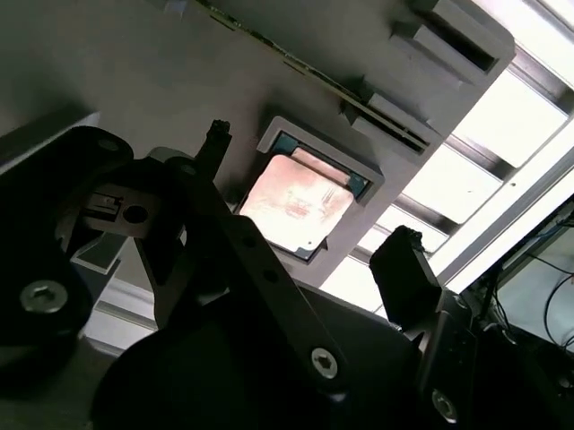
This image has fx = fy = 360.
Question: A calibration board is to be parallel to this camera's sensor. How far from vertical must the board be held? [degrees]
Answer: 55

